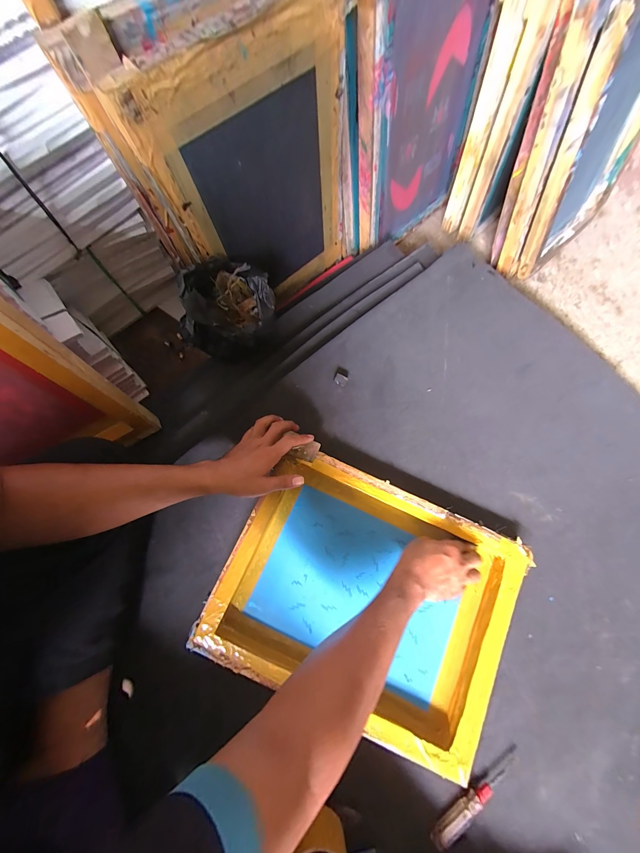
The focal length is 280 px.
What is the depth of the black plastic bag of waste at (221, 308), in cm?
57.4
